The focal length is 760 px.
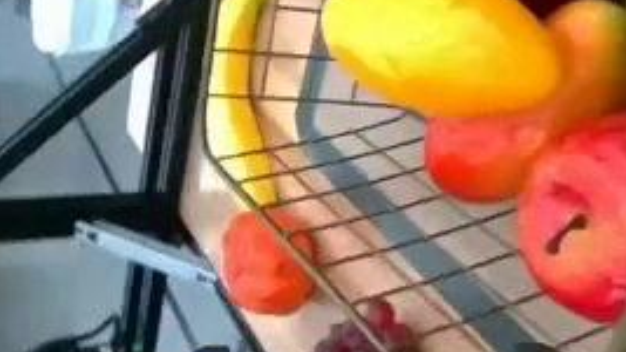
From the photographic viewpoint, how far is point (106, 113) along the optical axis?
11.801ft

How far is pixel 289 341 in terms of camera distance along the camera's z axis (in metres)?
0.60

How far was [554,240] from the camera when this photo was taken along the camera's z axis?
0.27 meters

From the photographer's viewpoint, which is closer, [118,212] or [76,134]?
[118,212]

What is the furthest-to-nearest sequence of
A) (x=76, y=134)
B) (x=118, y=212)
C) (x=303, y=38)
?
1. (x=76, y=134)
2. (x=118, y=212)
3. (x=303, y=38)

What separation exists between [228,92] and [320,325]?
7.99 inches

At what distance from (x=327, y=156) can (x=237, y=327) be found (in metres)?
0.23

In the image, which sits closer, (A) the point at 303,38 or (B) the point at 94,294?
(A) the point at 303,38

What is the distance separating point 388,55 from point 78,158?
3.87 metres

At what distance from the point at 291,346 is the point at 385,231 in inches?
6.32

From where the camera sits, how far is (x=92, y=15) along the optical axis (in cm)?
224.0

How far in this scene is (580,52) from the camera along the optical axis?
287 millimetres

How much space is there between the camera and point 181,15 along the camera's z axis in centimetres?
68.8

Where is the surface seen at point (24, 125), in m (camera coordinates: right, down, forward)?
(-0.258, -0.044, 0.677)

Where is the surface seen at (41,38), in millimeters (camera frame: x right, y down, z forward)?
(-844, -419, 2370)

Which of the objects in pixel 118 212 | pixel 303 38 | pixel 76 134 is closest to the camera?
pixel 303 38

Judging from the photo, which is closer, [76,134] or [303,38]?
[303,38]

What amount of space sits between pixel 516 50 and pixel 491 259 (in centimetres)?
16.0

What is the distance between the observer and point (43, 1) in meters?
2.31

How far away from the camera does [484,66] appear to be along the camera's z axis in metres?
0.27

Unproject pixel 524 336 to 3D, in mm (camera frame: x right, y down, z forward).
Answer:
(109, 84, 388)

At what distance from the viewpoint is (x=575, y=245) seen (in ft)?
0.86

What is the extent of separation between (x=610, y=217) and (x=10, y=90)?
5.15m
